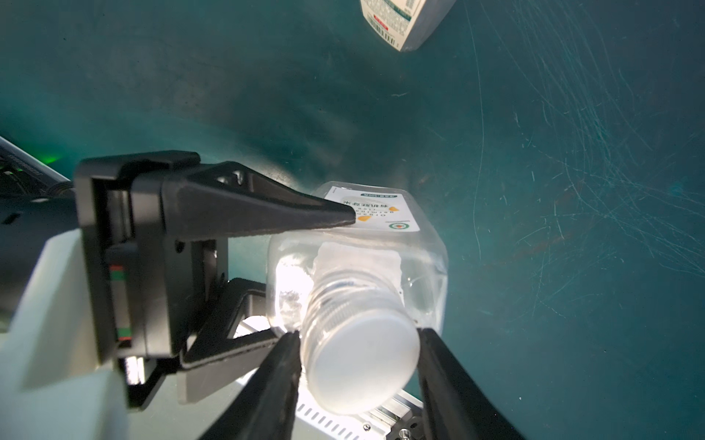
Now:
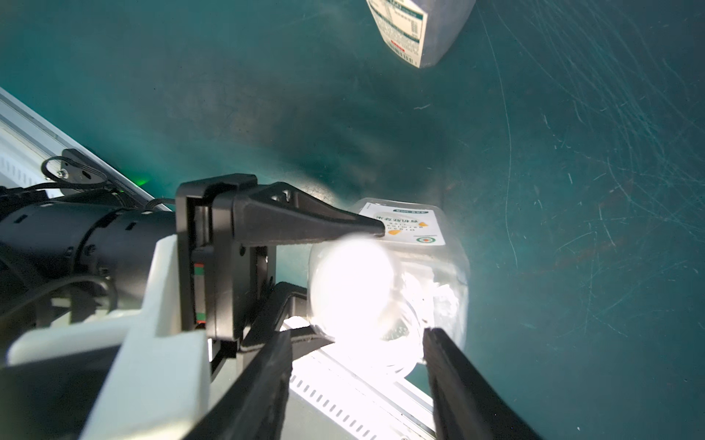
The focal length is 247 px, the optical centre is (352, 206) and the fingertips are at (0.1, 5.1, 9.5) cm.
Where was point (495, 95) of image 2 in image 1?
[472, 89]
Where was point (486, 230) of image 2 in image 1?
[455, 223]
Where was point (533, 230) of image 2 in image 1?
[496, 224]
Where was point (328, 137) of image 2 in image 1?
[296, 119]
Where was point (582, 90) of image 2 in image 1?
[551, 92]
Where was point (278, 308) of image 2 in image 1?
[231, 310]
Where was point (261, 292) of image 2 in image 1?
[210, 292]
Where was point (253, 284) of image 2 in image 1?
[197, 285]
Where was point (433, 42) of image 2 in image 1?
[424, 23]
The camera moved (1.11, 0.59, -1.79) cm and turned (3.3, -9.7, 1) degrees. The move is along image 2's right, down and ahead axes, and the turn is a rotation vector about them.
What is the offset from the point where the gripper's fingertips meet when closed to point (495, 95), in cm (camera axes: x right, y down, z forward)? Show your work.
Same point in image 1: (472, 89)
Lens distortion: small
With the camera's turn undone = (472, 89) rotated by (-3.3, 9.7, -1) degrees = (522, 92)
Parallax in x = 522 - 495 = 27 px
Pixels from centre = 522 - 352 = 170 px
Depth = (focal length * move right - pixels from centre * move ahead) / parallax = (247 * 1.11 - 170 * (-1.79)) / 27 = (274.17 - (-304.3)) / 27 = 578.47 / 27 = 21.4 cm
Right of the camera ≈ 12.3 cm
Down from the camera ≈ -8.9 cm
Offset = (right, down, depth) - fingertips = (12.3, -8.9, 21.4) - (0.1, 5.1, 9.5) = (12.2, -14.0, 11.9) cm
Between the fingers? no
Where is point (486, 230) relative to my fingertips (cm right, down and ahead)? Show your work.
Same point in image 1: (455, 223)
Lens distortion: small
With the camera's turn undone = (455, 223) rotated by (-3.3, 9.7, -1) degrees = (510, 237)
Parallax in x = 510 - 486 = 24 px
Pixels from centre = 510 - 352 = 158 px
Depth = (focal length * move right - pixels from centre * move ahead) / parallax = (247 * 1.11 - 158 * (-1.79)) / 24 = (274.17 - (-282.82)) / 24 = 556.99 / 24 = 23.2 cm
Right of the camera ≈ 12.6 cm
Down from the camera ≈ 2.1 cm
Offset = (right, down, depth) - fingertips = (12.6, 2.1, 23.2) - (0.1, 5.1, 9.5) = (12.5, -3.0, 13.7) cm
Between the fingers? no
